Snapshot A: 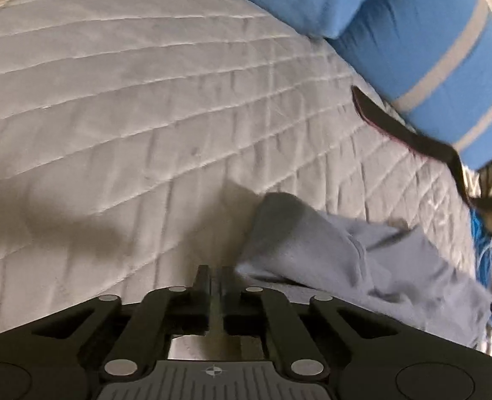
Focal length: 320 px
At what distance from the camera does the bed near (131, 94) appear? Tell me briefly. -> It's roughly 23.4 cm from the lens.
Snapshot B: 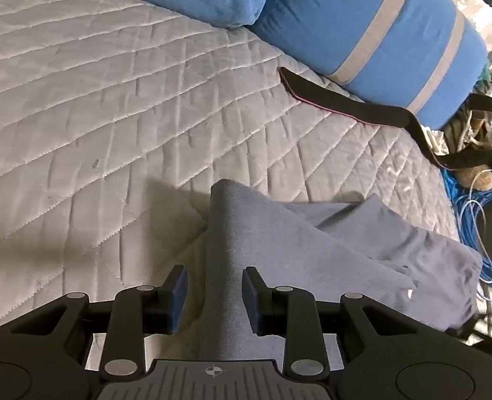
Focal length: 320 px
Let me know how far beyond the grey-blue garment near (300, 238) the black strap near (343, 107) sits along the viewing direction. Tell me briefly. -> Estimated 28.9 cm.
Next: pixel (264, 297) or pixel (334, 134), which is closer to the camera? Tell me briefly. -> It's pixel (264, 297).
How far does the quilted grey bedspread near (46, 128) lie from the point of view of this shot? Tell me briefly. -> The quilted grey bedspread near (46, 128) sits about 22.3 cm away.
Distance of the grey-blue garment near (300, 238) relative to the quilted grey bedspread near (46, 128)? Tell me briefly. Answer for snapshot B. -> Roughly 23.0 cm in a straight line.
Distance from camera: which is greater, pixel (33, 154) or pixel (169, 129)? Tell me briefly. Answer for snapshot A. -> Pixel (169, 129), I'd say.
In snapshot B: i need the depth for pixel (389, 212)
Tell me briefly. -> That's 41.2 cm.
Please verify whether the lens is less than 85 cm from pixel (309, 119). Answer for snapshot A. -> yes
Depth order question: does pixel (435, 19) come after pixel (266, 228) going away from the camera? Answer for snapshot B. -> yes
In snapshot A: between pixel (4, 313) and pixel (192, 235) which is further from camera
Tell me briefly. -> It would be pixel (192, 235).
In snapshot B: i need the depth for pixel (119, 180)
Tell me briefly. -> Pixel (119, 180) sits about 24.1 cm away.
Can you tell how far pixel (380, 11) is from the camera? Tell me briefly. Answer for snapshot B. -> Around 45.8 cm.
